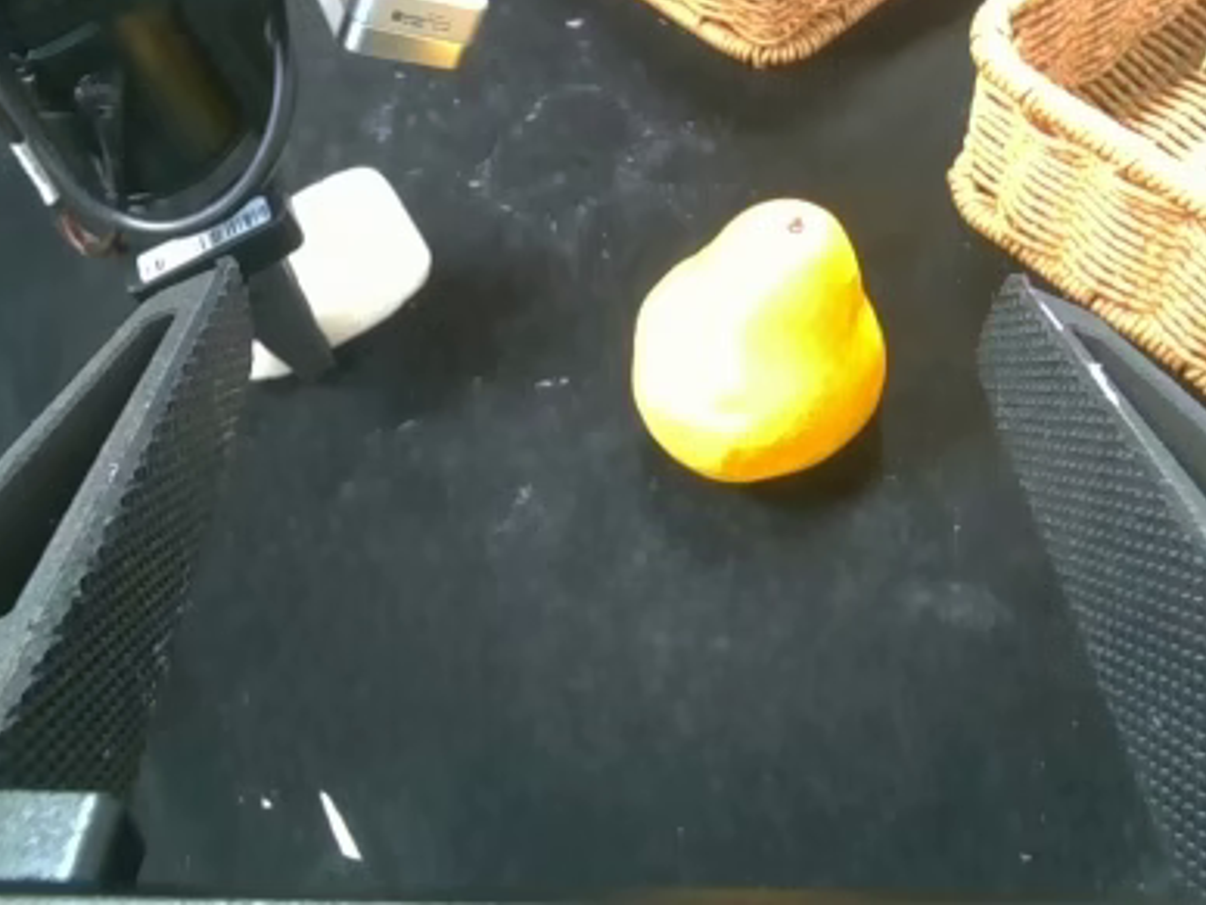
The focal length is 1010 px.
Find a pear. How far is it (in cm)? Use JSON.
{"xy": [759, 346], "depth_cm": 26.6}
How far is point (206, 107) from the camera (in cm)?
27.4
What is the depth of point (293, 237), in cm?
28.8
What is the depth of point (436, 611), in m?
0.309
